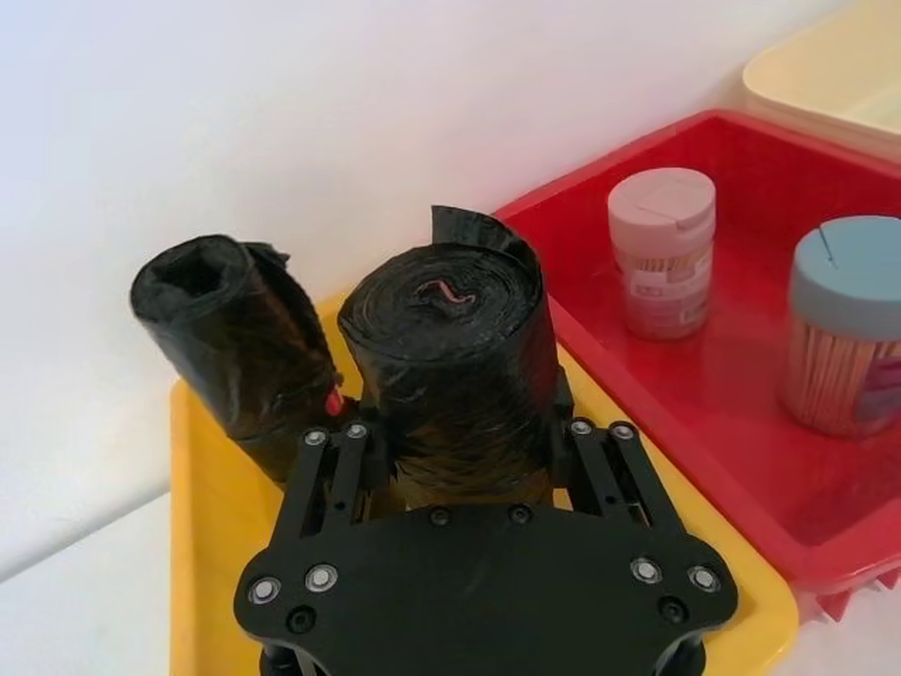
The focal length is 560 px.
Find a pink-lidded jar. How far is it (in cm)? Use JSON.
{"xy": [660, 254], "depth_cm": 26.2}
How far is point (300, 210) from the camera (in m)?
0.28
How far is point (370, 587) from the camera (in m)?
0.10
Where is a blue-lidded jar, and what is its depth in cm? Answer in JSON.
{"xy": [845, 345], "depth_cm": 20.5}
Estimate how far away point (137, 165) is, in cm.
23.9
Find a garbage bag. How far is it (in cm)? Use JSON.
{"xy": [451, 354], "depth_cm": 13.1}
